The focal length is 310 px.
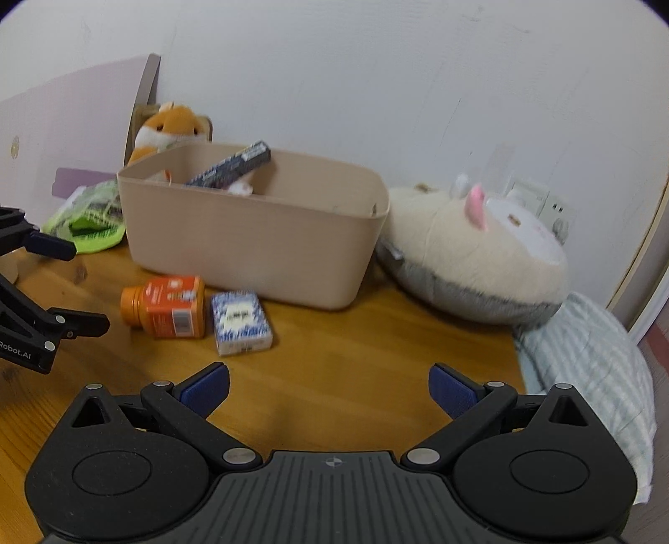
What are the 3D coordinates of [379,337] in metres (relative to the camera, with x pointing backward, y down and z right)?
(-0.320, 0.047, 0.048)

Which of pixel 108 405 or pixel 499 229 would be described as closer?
pixel 108 405

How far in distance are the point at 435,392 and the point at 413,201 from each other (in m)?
0.29

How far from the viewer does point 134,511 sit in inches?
1.38

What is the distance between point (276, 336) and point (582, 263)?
2.144 ft

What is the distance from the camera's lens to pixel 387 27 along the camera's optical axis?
0.40 m

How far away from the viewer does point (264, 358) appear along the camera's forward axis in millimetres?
267

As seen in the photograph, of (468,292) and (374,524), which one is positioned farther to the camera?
(468,292)

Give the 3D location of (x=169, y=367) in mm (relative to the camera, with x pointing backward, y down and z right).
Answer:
(-235, 63, -138)

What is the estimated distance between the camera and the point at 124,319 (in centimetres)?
23.7

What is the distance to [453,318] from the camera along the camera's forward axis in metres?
0.37

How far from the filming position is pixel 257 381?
0.25m

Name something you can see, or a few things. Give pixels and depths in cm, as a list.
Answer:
- long dark box (234, 168): 37.4 cm
- blue-and-white patterned packet (240, 322): 26.4 cm
- beige bin (259, 247): 27.9 cm
- orange bottle (167, 306): 24.0 cm
- orange hamster plush (167, 126): 37.2 cm
- cream plush (472, 260): 29.2 cm

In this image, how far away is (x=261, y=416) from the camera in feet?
0.72

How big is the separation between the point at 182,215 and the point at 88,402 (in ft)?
0.76

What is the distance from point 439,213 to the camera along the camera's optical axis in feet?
1.06

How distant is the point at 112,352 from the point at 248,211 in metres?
0.18

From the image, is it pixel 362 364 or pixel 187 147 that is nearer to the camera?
pixel 362 364
